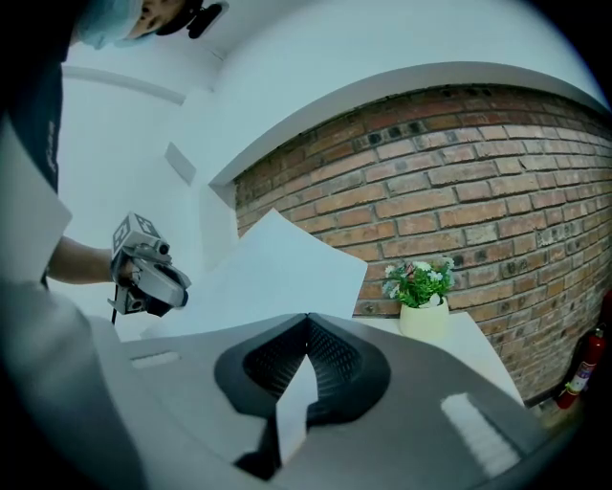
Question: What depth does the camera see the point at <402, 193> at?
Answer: 36.5 cm.

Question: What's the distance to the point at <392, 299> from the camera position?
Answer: 38.6 cm.

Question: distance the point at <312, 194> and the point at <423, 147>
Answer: 39.6 cm.

